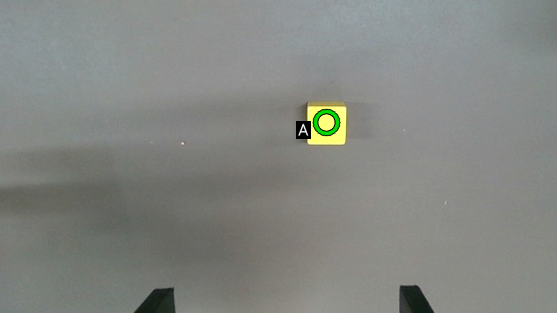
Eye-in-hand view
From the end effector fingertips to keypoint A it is thirty-four centimetres.
